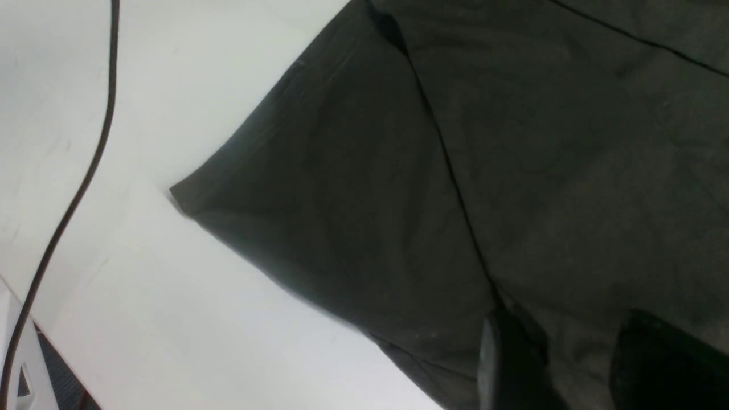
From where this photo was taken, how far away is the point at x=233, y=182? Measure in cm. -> ~38.5 cm
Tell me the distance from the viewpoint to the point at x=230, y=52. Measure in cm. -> ~41.9 cm
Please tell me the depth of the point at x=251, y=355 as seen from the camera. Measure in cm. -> ~36.2 cm
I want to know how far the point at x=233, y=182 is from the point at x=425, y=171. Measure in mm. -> ~144 mm
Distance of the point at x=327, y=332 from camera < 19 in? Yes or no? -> Yes
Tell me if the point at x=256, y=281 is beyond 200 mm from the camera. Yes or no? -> Yes
